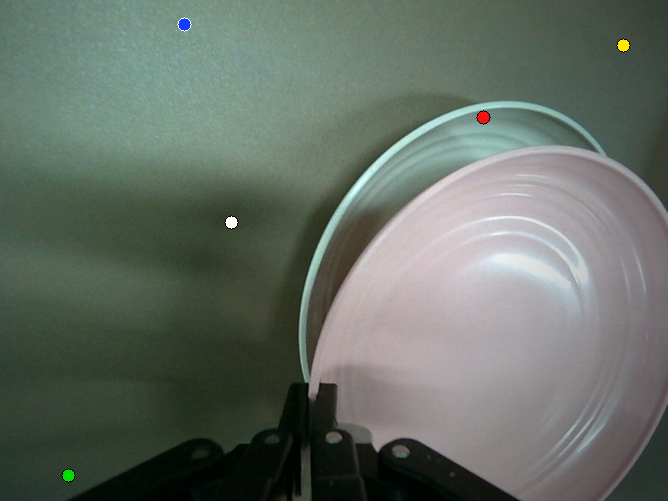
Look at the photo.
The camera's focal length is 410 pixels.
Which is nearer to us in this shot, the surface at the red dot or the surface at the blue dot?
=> the surface at the blue dot
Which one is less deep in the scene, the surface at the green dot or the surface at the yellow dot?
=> the surface at the green dot
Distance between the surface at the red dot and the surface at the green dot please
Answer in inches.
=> 9.3 inches
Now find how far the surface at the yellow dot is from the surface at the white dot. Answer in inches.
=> 8.9 inches
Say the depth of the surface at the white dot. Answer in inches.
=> 6.6 inches
